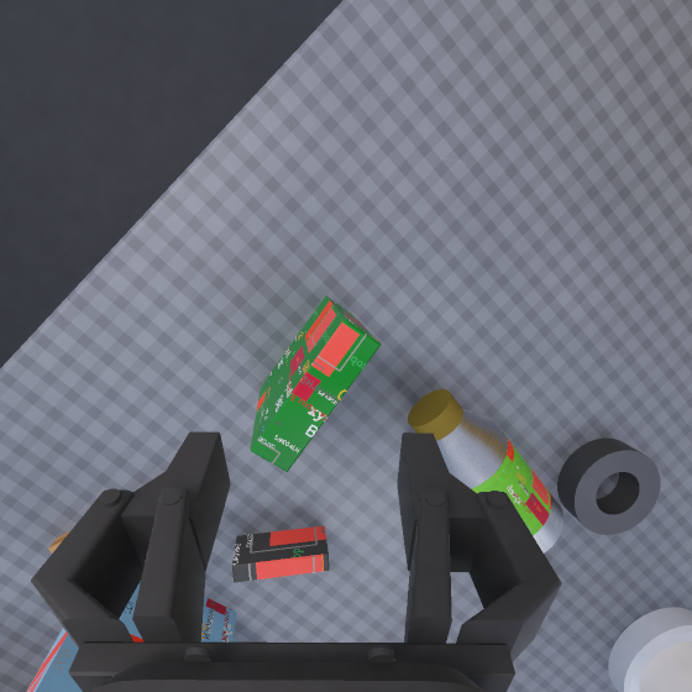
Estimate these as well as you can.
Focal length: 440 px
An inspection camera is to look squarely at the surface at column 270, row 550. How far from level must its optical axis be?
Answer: 0 degrees
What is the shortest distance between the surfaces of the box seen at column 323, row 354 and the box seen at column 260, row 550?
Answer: 8.8 centimetres
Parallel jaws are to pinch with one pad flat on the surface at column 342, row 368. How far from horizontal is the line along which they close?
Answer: 90 degrees
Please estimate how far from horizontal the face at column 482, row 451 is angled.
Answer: 32 degrees
